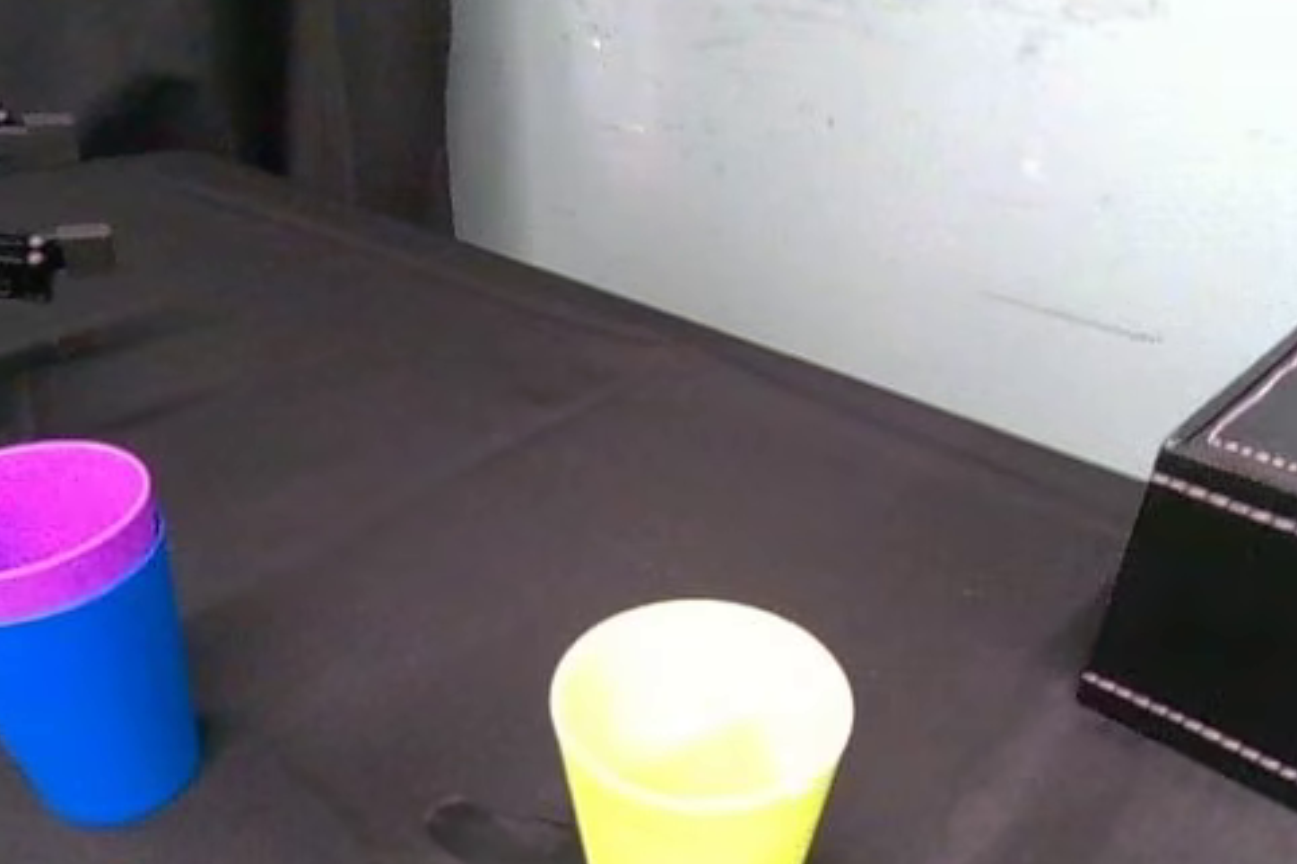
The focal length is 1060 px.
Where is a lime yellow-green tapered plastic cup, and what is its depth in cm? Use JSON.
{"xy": [700, 709], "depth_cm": 25.3}
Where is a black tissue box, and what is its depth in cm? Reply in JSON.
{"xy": [1292, 623], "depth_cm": 28.0}
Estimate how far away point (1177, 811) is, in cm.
30.5
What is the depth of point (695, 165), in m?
0.86
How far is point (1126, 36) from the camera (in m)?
0.60
